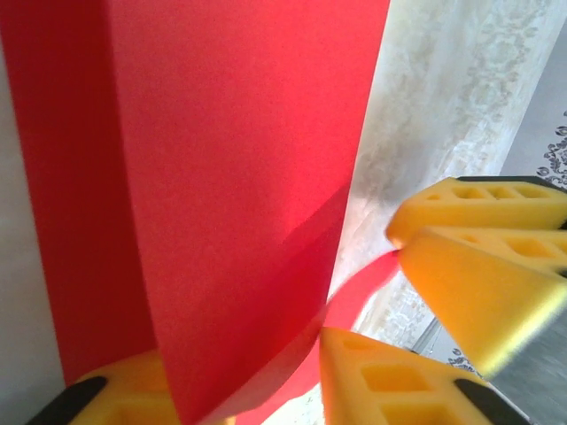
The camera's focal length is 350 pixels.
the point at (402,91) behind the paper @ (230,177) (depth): 6.5 centimetres.
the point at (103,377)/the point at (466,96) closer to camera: The point at (103,377).
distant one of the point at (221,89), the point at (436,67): The point at (436,67).
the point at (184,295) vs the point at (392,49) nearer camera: The point at (184,295).
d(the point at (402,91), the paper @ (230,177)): 9.5 centimetres.
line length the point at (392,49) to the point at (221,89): 8.0 centimetres.
